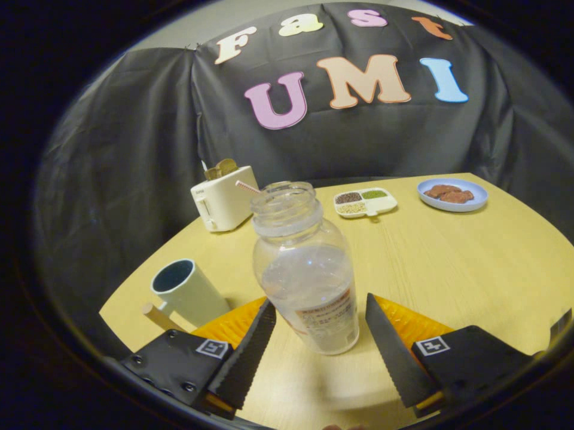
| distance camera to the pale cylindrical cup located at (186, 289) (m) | 0.183 |
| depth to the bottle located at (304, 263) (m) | 0.093 |
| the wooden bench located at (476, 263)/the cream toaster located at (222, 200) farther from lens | cream toaster |
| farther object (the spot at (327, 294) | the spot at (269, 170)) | spot at (269, 170) |
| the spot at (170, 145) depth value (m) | 0.886 |
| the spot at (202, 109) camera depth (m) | 0.931 |
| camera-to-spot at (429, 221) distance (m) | 0.321 |
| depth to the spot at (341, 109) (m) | 0.681 |
